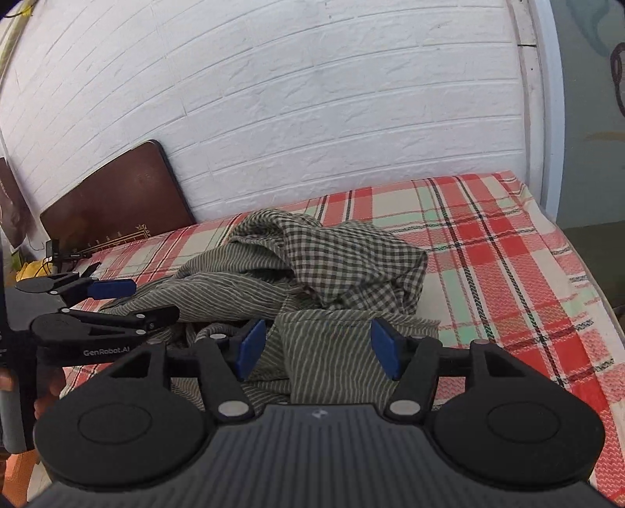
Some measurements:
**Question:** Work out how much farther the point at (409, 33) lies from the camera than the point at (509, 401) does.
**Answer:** 13.2 inches more distance.

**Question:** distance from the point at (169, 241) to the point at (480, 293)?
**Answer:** 25.2 inches

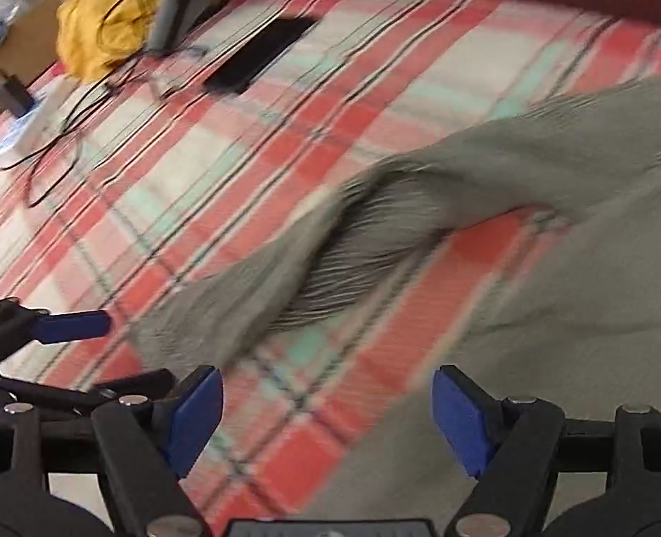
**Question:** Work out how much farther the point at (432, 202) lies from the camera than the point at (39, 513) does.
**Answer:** 9.6 inches more distance.

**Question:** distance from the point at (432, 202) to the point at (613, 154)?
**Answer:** 4.6 inches

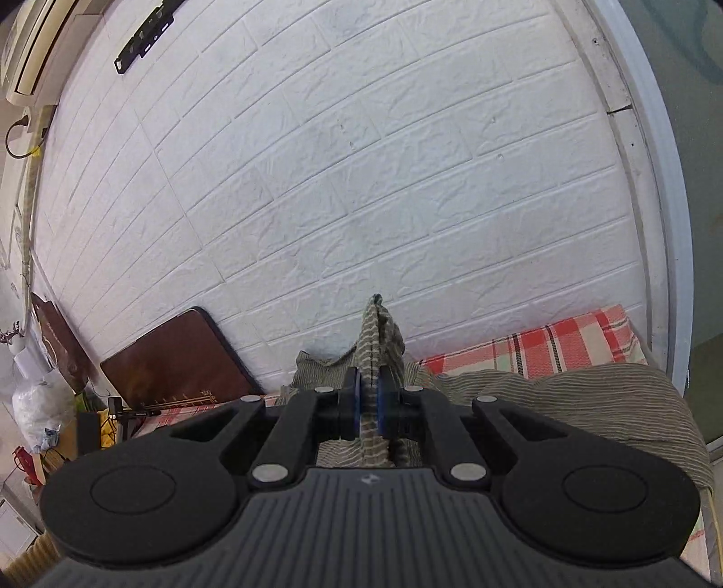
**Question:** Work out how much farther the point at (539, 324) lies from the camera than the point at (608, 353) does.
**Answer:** 5.5 inches more distance.

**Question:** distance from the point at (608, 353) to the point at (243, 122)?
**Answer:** 24.1 inches

